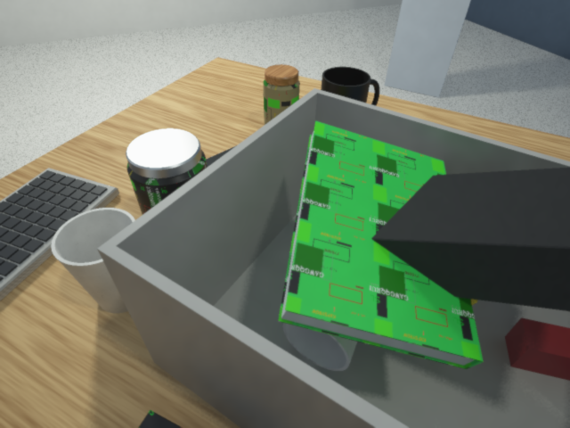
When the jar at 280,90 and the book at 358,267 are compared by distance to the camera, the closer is the book.
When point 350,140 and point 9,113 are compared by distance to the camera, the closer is point 350,140.
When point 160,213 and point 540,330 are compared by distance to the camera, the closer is point 160,213.
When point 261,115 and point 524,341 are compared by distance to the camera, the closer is point 524,341.
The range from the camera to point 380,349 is 373 millimetres.
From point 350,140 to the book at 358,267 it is 141 millimetres.
